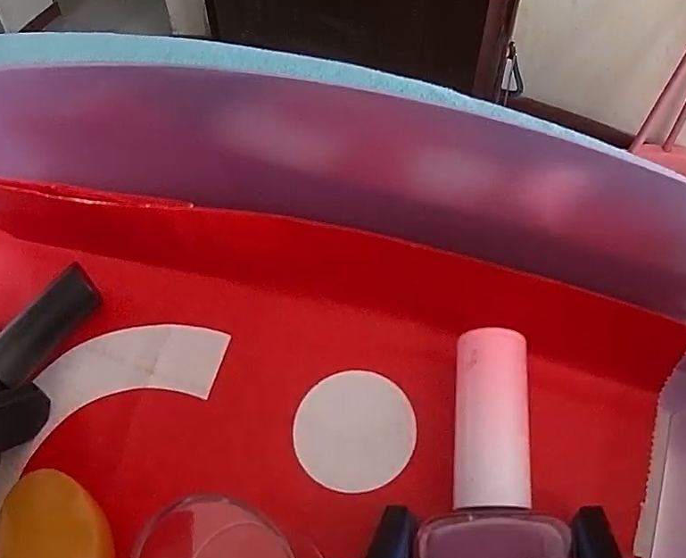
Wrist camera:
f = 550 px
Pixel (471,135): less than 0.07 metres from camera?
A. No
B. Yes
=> A.
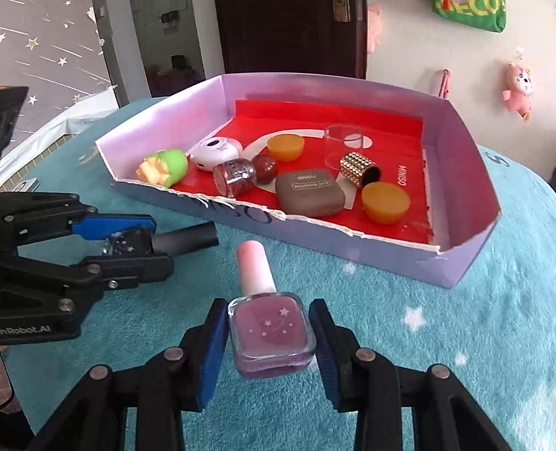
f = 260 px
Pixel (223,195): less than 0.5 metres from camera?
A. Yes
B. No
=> A.
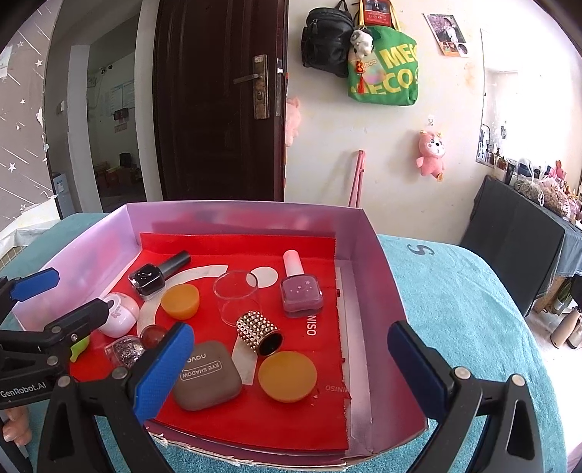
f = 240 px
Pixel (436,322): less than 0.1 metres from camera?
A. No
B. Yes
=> A.
